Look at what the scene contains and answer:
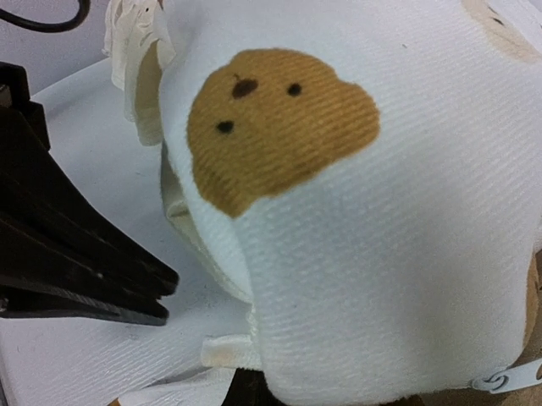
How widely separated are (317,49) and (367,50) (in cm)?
1.1

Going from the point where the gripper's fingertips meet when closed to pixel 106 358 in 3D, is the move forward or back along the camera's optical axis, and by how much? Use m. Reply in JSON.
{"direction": "forward", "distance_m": 0.077}

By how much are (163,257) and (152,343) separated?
0.070 m

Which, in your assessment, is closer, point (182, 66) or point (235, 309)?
point (182, 66)

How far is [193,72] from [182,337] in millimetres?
179

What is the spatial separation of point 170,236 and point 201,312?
0.071 metres

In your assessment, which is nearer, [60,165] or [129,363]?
[129,363]

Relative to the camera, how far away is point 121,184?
268mm

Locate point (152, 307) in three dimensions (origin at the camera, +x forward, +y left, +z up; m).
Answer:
(0.076, 0.032, -0.030)

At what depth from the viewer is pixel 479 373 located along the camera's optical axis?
0.124ft

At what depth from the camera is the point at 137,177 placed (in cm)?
27.3

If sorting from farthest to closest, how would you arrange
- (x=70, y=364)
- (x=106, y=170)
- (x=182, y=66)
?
(x=106, y=170), (x=70, y=364), (x=182, y=66)

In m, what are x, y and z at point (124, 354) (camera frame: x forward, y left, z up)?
(0.175, 0.101, -0.109)

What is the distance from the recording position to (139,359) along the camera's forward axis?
6.83 inches

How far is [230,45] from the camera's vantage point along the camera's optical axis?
62 millimetres

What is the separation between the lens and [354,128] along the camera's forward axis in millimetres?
49

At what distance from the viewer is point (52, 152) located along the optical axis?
0.301 m

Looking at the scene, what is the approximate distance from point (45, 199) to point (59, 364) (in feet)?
0.622

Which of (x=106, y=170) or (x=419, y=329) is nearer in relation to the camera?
(x=419, y=329)

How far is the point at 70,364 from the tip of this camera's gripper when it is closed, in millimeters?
180

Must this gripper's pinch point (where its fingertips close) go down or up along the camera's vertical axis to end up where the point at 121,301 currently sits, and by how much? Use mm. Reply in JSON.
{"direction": "up", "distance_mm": 25}

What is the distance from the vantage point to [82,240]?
6.8 cm

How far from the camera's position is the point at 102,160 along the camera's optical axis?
0.289 metres

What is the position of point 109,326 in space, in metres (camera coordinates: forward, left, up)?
(0.186, 0.118, -0.093)

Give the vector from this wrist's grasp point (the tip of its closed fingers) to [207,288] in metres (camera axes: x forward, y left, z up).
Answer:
(0.113, 0.044, -0.012)

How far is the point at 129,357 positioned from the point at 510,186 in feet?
0.740

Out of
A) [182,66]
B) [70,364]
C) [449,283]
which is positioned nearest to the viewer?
[449,283]
